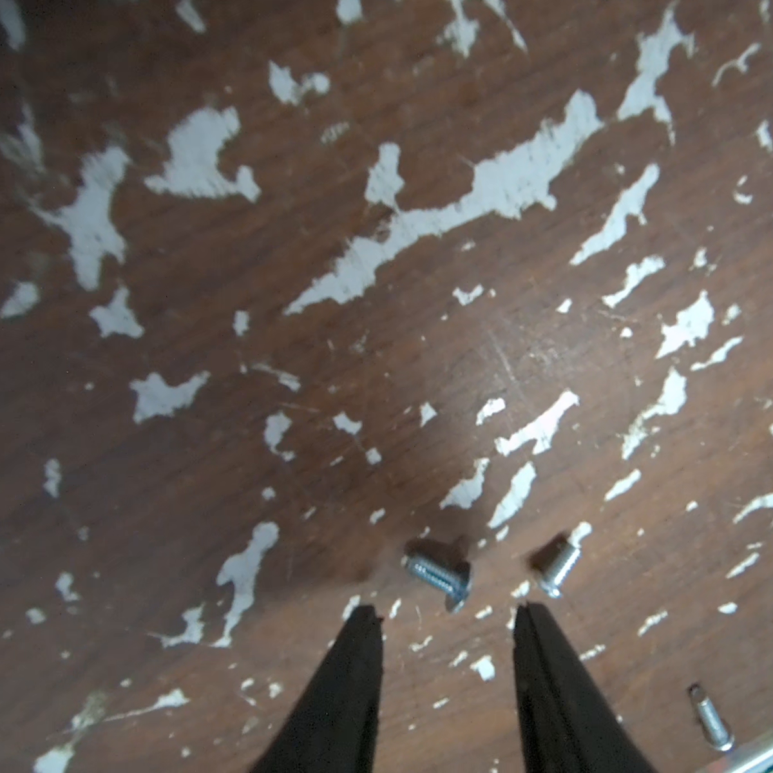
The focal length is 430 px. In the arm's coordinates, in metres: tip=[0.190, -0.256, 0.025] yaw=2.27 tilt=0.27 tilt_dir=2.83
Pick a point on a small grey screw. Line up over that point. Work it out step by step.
Small grey screw: at (718, 736)
Where the gripper would land: (433, 592)
Offset right in the image ≈ 0.100 m
Offset up in the image ≈ -0.080 m
Image right, in the arm's axes = (cos(yaw), sin(yaw)) = (cos(2.27), sin(2.27)) = (-0.644, 0.765)
Image up, in the arm's axes = (-sin(yaw), cos(yaw)) = (-0.765, -0.644)
Move = offset right · image right + offset up · image up = 0.100 · (-0.644, 0.765) + (-0.080) · (-0.765, -0.644) = (-0.003, 0.128) m
Goal = tip + move = (0.190, -0.256) + (-0.003, 0.128) = (0.187, -0.128) m
Distance to move = √((-0.003)² + 0.128²) = 0.128 m
Already lined up (within 0.02 m)? 0.128 ≥ 0.02, so no
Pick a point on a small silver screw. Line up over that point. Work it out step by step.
Small silver screw: at (560, 567)
Where the gripper would land: (433, 592)
Offset right in the image ≈ 0.033 m
Offset up in the image ≈ 0.001 m
Image right, in the arm's axes = (cos(yaw), sin(yaw)) = (cos(2.27), sin(2.27)) = (-0.644, 0.765)
Image up, in the arm's axes = (-sin(yaw), cos(yaw)) = (-0.765, -0.644)
Move = offset right · image right + offset up · image up = 0.033 · (-0.644, 0.765) + 0.001 · (-0.765, -0.644) = (-0.022, 0.025) m
Goal = tip + move = (0.190, -0.256) + (-0.022, 0.025) = (0.168, -0.231) m
Distance to move = √((-0.022)² + 0.025²) = 0.033 m
Already lined up (within 0.02 m)? 0.033 ≥ 0.02, so no
